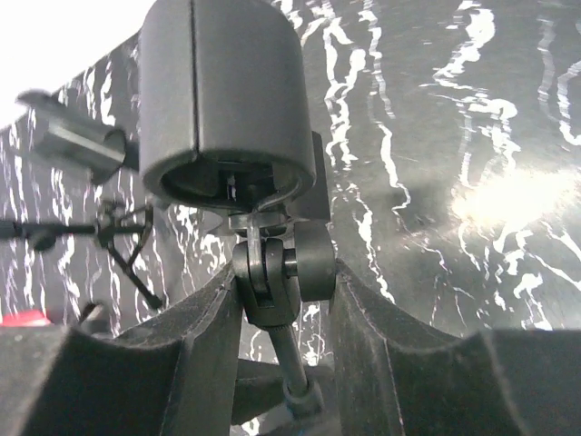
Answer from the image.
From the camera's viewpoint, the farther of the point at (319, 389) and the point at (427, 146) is the point at (427, 146).
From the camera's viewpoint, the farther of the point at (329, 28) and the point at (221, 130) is the point at (329, 28).
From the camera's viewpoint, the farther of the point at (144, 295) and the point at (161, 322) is the point at (144, 295).
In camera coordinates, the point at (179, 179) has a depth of 10.9 centimetres.
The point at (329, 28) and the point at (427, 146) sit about 16.0 centimetres from each other.
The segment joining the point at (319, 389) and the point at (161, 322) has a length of 15.8 centimetres.
